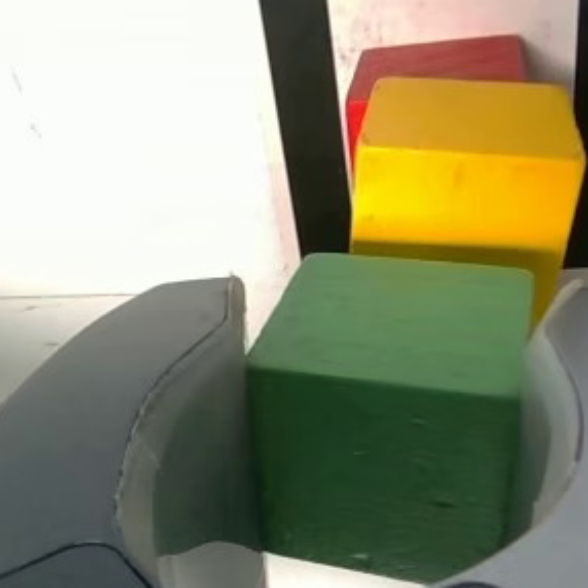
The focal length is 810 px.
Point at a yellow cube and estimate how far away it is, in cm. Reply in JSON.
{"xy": [467, 165], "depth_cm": 13.8}
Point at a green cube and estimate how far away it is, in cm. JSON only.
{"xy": [340, 391], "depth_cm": 11.2}
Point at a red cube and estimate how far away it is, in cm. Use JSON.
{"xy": [475, 60], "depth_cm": 19.3}
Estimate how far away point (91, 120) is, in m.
0.242
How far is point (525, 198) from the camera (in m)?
0.138
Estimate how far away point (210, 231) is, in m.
0.256
